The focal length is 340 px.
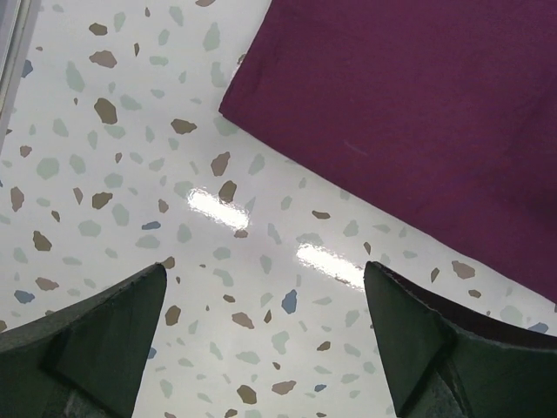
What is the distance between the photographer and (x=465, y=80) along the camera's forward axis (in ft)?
0.767

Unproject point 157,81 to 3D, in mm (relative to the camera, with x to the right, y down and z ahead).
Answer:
(-95, -98, 252)

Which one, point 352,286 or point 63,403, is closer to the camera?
point 63,403

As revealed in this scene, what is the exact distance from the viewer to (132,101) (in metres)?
0.257

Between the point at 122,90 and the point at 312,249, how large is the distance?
7.51 inches

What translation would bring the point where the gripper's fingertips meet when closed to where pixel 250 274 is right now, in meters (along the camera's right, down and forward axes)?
(-0.020, 0.027, 0.129)

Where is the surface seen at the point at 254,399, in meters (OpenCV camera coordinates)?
(-0.026, 0.168, 0.301)

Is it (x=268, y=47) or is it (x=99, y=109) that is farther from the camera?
(x=99, y=109)

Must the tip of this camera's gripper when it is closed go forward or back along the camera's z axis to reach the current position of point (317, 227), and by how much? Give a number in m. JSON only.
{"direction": "forward", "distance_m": 0.117}

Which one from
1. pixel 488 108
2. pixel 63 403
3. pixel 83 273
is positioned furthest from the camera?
pixel 83 273

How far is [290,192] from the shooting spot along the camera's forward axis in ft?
0.858

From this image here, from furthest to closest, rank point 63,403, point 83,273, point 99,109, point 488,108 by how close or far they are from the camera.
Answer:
1. point 83,273
2. point 99,109
3. point 488,108
4. point 63,403

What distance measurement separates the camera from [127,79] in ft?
0.833

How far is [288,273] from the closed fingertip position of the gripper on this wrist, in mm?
130

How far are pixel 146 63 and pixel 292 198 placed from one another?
14.8cm

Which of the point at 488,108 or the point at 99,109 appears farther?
the point at 99,109

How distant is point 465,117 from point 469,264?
0.112 m

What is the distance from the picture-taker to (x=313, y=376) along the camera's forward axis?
292 millimetres

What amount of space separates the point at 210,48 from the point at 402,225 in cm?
19.5

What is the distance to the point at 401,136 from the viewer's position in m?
0.244

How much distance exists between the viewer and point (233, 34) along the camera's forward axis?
0.793 feet

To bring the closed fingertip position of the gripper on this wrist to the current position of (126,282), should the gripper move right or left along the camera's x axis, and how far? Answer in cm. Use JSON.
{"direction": "left", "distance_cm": 4.7}

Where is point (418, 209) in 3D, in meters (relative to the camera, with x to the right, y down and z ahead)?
(0.100, -0.002, 0.253)

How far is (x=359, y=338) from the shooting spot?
0.923 feet

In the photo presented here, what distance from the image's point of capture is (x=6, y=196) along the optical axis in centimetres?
28.0

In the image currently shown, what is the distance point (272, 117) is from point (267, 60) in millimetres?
39

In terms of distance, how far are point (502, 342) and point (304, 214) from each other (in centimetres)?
20.3
